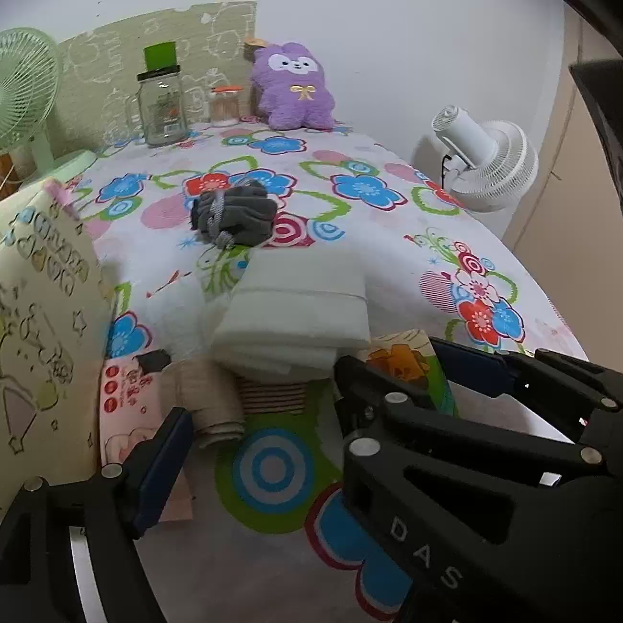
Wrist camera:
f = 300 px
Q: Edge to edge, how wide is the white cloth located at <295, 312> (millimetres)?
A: 81mm
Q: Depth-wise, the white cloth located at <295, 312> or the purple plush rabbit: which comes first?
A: the white cloth
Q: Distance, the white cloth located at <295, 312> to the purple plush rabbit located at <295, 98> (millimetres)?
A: 467mm
